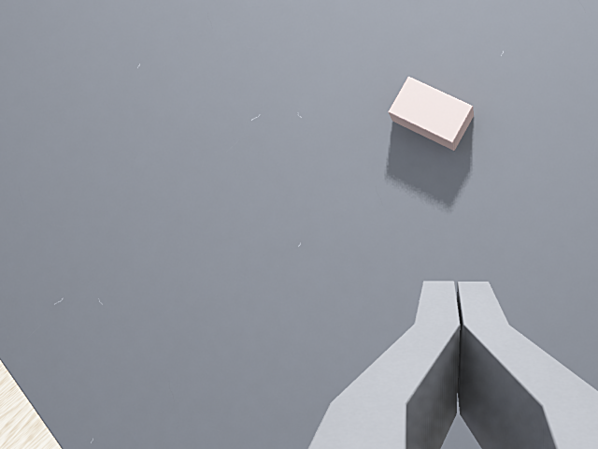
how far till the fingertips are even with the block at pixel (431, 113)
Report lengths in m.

About 0.242 meters.

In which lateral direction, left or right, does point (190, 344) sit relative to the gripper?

Left.

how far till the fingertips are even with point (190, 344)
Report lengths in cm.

About 20.0 centimeters.

